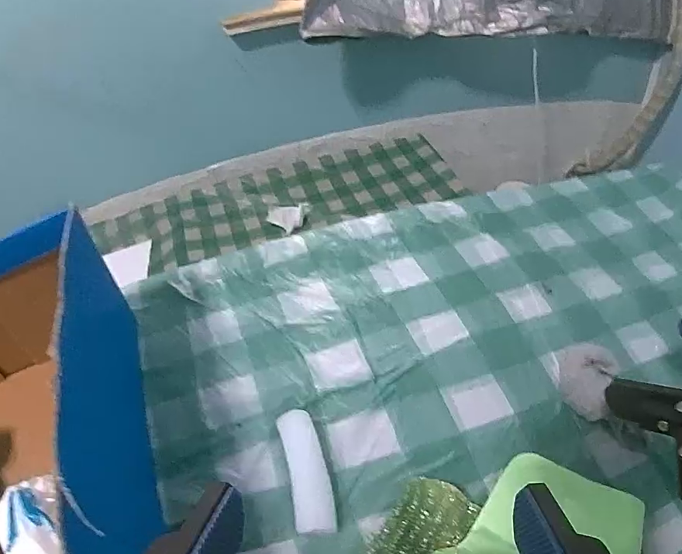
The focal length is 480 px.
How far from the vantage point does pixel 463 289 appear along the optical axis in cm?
32.7

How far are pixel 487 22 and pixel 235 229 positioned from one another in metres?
0.654

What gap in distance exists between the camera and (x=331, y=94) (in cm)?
98.2

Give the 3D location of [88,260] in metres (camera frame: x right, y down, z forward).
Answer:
(-0.147, -0.015, 0.252)

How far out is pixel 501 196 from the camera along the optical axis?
1.316 ft

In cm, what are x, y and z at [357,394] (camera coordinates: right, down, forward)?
(1.0, 6.9, 27.3)

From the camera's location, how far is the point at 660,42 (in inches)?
37.81

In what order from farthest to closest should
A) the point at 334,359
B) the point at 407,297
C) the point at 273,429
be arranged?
the point at 407,297 → the point at 334,359 → the point at 273,429

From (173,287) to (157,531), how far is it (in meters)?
0.190

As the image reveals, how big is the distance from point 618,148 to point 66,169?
141.5cm

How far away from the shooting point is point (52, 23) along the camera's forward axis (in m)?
0.682

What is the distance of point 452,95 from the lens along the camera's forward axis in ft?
3.443

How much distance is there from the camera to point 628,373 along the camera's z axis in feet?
0.869

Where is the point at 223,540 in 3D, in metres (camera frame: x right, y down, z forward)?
(-0.027, 0.057, 0.092)

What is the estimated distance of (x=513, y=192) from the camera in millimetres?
405

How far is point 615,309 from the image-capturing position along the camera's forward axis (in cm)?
30.3

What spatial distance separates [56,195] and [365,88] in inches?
28.32

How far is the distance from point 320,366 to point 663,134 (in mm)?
1338

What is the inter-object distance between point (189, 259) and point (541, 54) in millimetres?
932

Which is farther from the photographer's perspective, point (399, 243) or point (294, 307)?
point (399, 243)

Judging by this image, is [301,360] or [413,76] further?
[413,76]

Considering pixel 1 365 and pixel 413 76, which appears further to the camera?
pixel 413 76

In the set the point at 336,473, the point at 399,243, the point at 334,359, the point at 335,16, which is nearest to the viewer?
the point at 336,473
